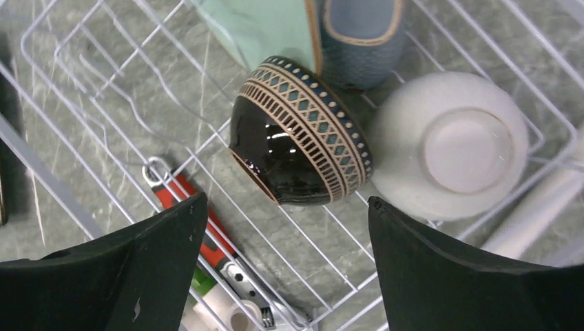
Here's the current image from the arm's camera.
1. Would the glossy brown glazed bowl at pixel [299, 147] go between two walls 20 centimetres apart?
yes
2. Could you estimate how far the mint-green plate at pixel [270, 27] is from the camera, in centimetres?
18.5 centimetres
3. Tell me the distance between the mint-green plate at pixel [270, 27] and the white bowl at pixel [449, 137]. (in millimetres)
131 millimetres
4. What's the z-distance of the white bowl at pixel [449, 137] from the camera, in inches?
7.3 inches
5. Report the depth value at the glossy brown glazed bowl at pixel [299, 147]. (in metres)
0.167 metres
